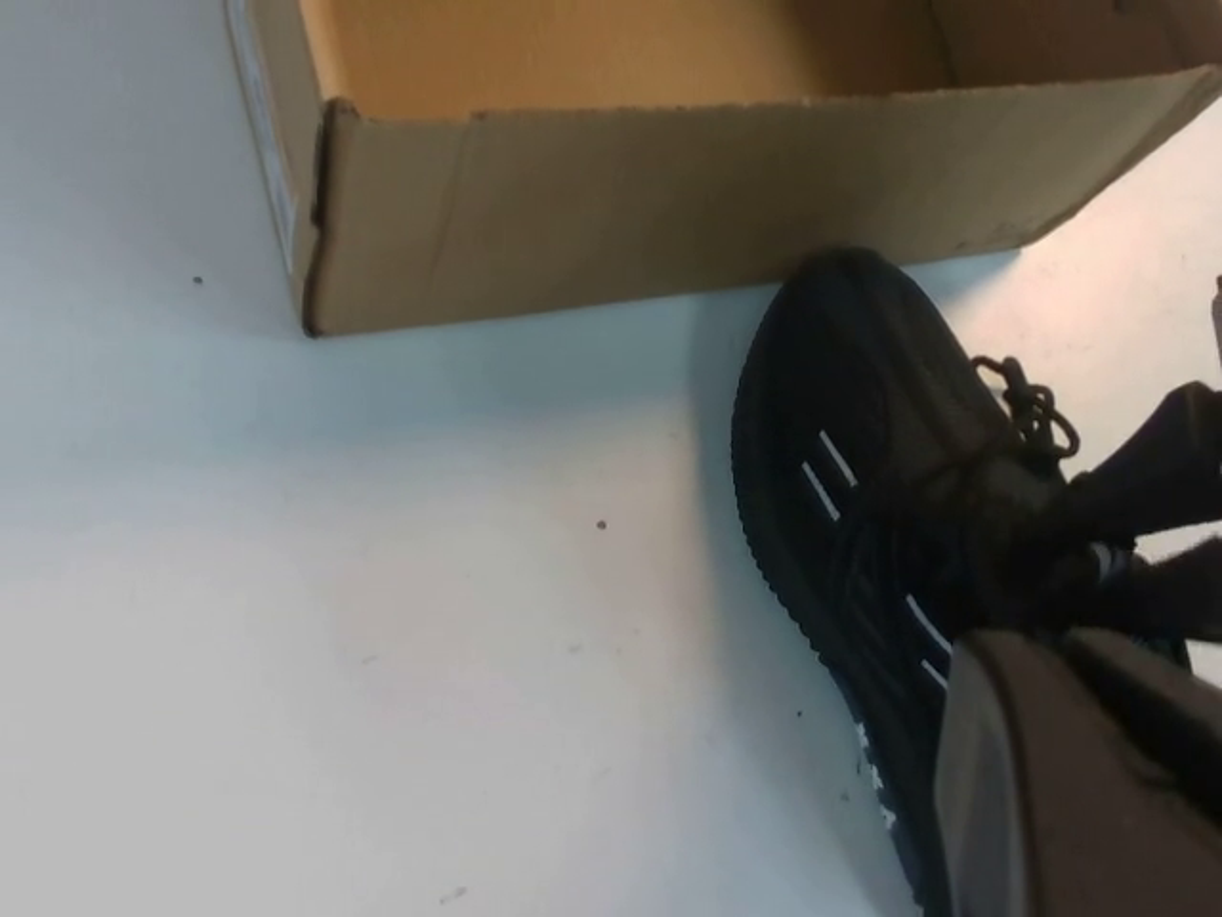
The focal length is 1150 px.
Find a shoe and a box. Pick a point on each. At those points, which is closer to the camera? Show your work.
Shoe: at (898, 488), depth: about 38.3 cm
Box: at (478, 157), depth: about 31.4 cm
Depths: 31.4 < 38.3
Closer to the camera: box
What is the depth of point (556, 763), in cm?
37.3
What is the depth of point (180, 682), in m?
0.35
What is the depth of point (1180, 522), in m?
0.33
